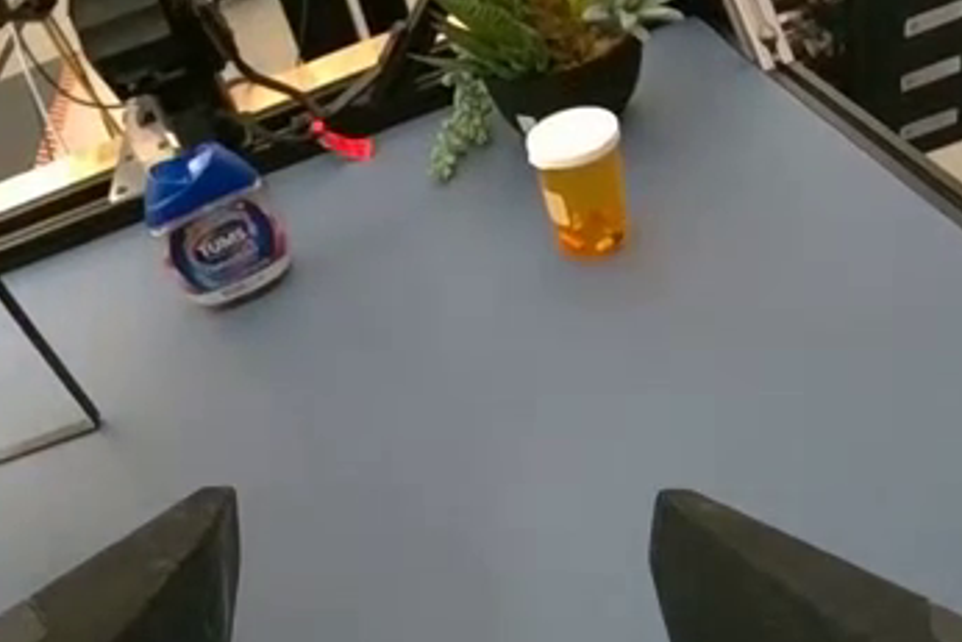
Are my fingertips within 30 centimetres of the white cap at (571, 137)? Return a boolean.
false
